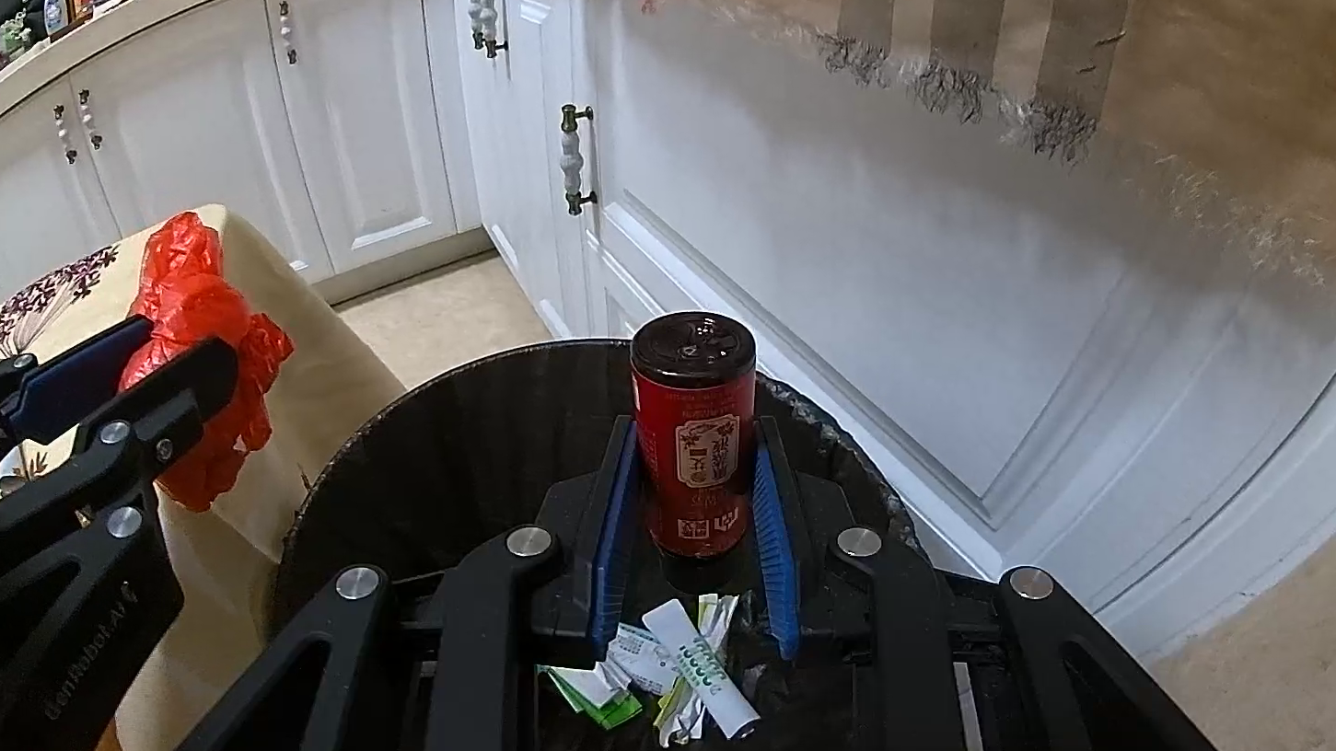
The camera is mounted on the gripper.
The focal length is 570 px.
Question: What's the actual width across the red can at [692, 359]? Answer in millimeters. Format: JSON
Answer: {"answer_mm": 22}

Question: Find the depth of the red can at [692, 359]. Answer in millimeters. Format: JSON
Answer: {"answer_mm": 102}

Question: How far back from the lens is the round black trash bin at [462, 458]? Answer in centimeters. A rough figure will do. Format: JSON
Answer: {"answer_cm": 29}

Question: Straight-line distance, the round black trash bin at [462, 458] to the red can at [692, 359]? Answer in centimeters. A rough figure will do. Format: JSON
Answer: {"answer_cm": 24}

